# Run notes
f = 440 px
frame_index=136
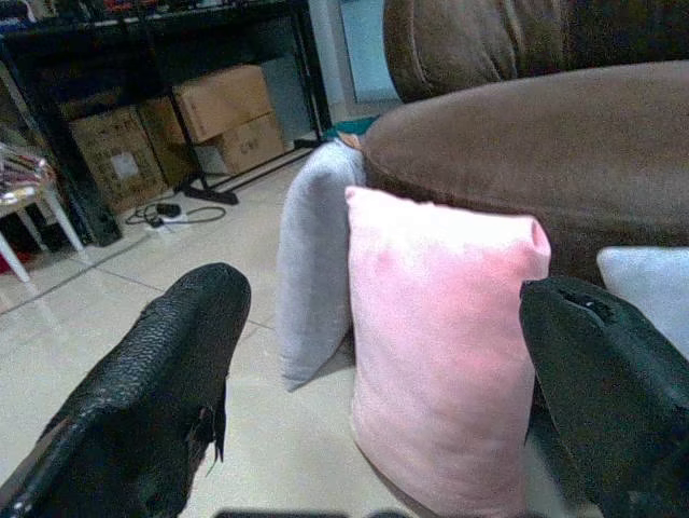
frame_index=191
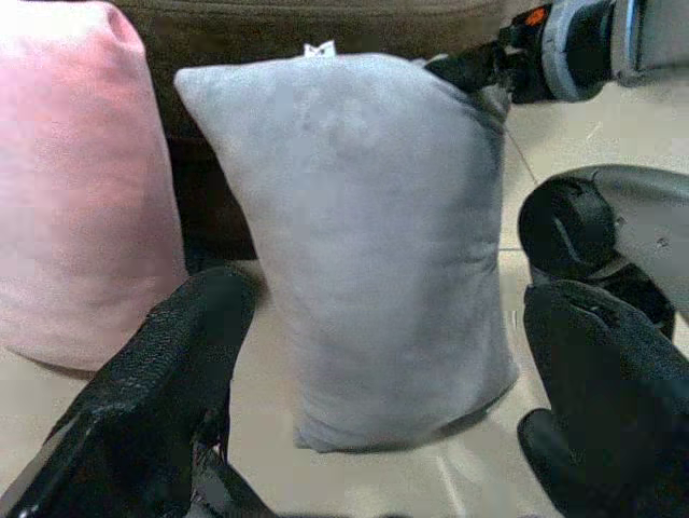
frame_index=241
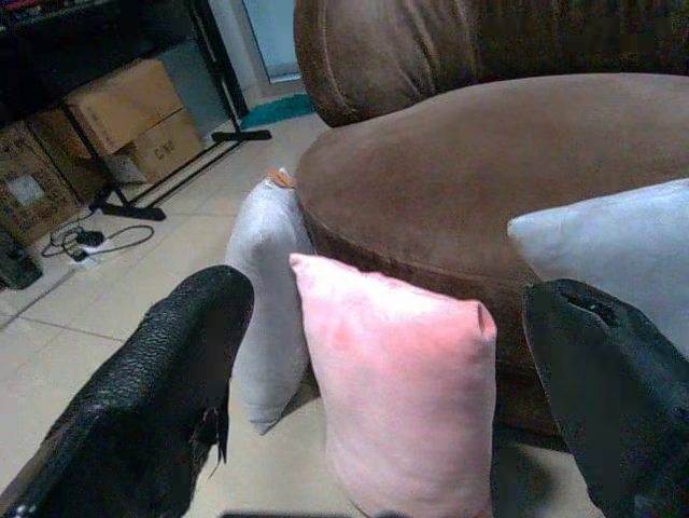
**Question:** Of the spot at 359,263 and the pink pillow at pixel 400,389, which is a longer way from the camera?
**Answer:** The spot at 359,263 is further away.

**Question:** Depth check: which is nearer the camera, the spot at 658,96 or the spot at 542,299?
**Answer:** Pretty sure it's the spot at 542,299.

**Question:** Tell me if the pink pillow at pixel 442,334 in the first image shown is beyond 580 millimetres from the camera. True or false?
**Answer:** False

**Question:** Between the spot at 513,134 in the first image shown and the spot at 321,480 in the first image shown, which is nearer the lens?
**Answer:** The spot at 513,134 in the first image shown is the nearer one.

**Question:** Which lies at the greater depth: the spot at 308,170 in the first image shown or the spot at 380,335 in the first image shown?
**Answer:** The spot at 308,170 in the first image shown, it's more distant.

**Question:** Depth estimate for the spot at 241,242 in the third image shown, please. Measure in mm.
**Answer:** I'd estimate 616 millimetres.

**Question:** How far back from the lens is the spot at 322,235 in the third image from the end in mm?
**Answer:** It's 649 millimetres away.

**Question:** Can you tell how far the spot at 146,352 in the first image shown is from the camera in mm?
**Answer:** It's about 63 millimetres away.

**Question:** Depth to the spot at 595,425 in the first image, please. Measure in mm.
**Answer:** 74 millimetres or so.

